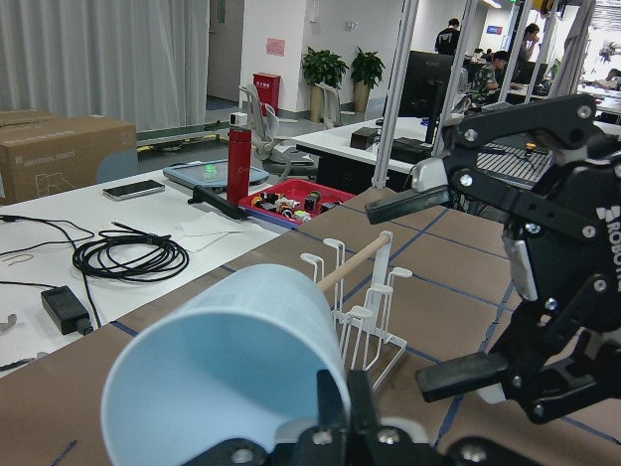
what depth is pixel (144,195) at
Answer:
It's about 136 cm away.
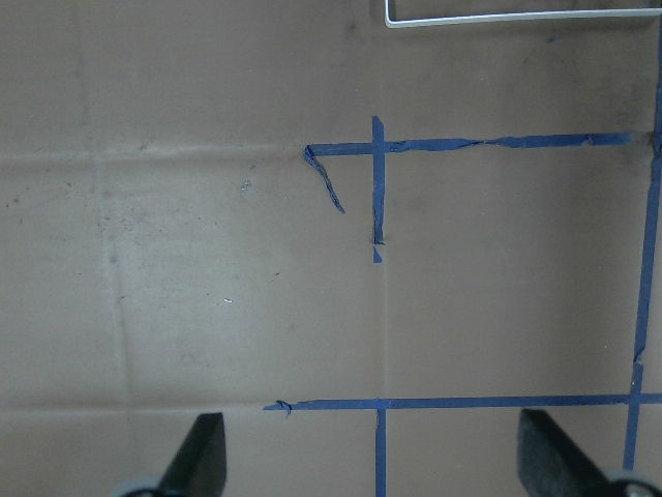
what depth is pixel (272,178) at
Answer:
It's about 43 cm away.
